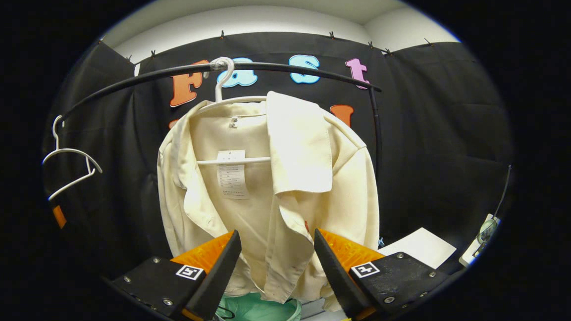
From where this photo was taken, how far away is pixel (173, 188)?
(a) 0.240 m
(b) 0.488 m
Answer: a
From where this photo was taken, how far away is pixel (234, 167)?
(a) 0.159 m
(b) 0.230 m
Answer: b
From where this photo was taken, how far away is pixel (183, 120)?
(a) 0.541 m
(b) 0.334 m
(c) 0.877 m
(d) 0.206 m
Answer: d
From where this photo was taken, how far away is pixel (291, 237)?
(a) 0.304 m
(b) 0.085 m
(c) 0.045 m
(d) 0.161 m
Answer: d
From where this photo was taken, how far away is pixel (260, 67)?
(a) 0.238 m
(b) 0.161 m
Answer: a
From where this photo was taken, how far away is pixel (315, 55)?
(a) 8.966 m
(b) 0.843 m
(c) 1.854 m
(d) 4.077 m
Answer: b
